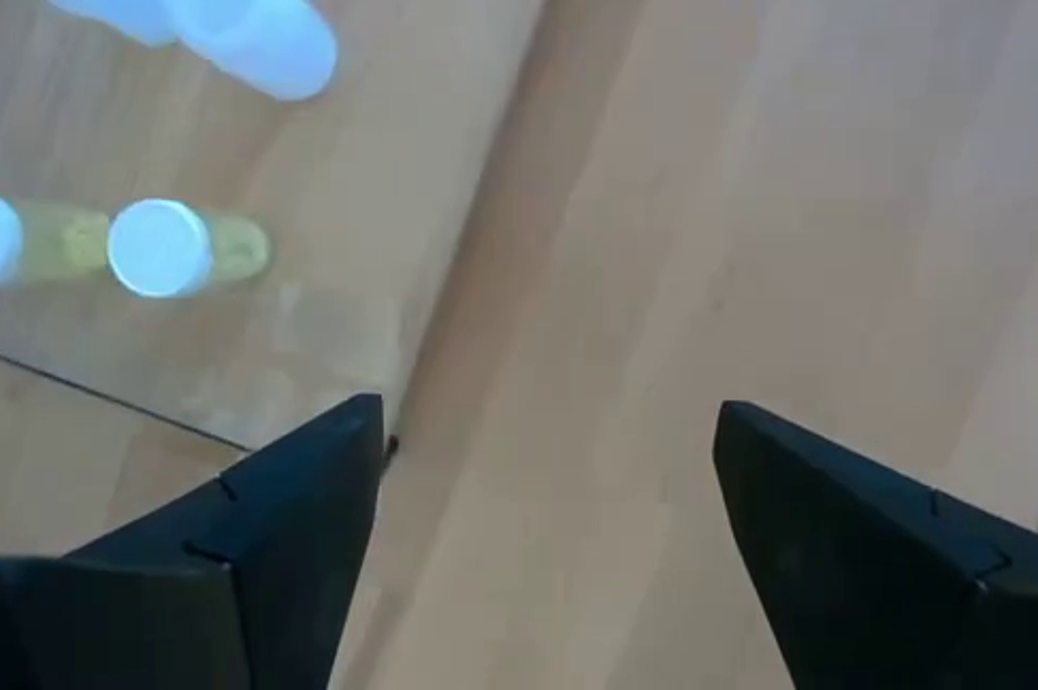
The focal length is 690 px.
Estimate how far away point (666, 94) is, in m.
0.277
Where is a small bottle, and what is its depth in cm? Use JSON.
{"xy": [250, 22], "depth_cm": 18.4}
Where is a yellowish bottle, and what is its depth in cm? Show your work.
Location: (182, 250)
Endpoints: (188, 207), (188, 294)
Apparent size = 294 - 207 = 87 px
Real size ≈ 2.4 cm
Distance = focal length × real size / apparent size = 690 × 2.4 / 87 = 19.0 cm
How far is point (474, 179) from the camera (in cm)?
24.1
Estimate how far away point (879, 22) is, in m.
0.271
